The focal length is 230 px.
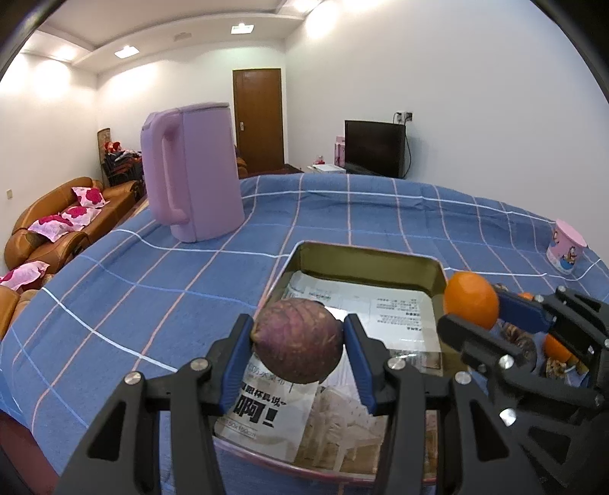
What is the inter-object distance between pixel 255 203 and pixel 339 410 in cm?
38.4

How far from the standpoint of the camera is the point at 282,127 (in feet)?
12.680

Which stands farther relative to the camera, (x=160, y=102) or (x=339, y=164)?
(x=160, y=102)

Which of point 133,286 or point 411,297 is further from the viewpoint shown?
point 133,286

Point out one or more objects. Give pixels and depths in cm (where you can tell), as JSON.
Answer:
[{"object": "open metal tin", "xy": [365, 263], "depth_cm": 23.2}, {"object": "lilac kettle", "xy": [189, 171], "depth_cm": 29.0}, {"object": "pink cup", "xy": [567, 245]}, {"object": "purple-brown fruit", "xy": [296, 340], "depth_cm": 10.0}, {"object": "tabletop", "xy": [113, 305], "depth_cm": 21.3}]

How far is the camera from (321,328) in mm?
105

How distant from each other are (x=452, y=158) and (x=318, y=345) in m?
1.541

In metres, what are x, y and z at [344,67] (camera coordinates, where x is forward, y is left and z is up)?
(1.782, -0.488, 2.021)

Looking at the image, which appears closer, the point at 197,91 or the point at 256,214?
the point at 256,214

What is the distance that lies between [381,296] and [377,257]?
41 millimetres

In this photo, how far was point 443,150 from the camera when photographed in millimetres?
1162

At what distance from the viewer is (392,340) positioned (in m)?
0.182

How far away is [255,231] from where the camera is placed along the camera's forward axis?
363mm

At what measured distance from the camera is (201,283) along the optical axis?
25.1 cm

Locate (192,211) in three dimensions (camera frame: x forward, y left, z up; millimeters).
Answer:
(320, 159, 74)

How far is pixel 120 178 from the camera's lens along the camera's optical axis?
271.3 cm

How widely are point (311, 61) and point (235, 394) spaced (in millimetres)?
3595

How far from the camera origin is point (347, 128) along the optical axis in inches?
72.78
